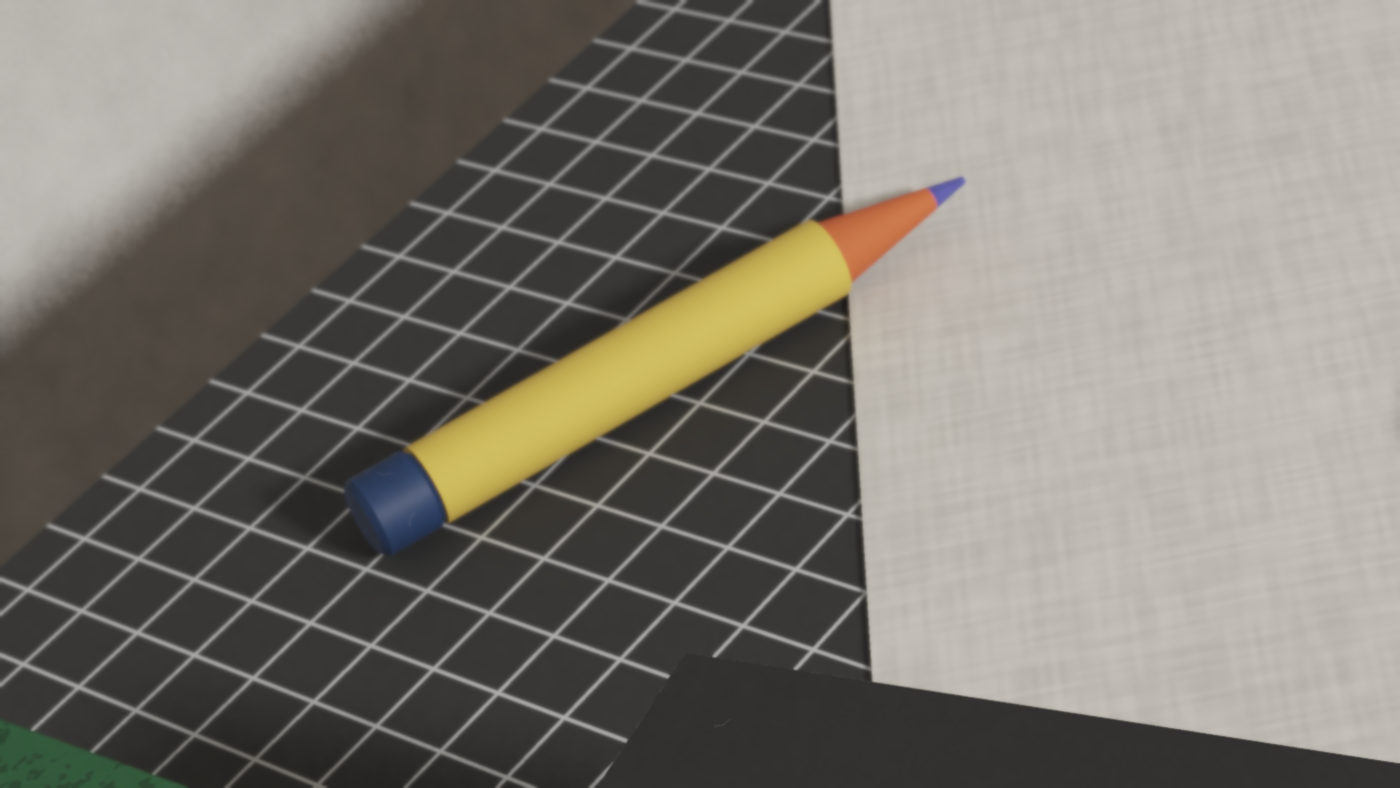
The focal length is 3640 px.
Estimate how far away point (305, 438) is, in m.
0.567
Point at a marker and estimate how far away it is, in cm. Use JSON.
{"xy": [627, 371], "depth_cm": 54.0}
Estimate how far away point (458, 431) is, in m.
0.534
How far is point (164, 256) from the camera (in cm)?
80.5
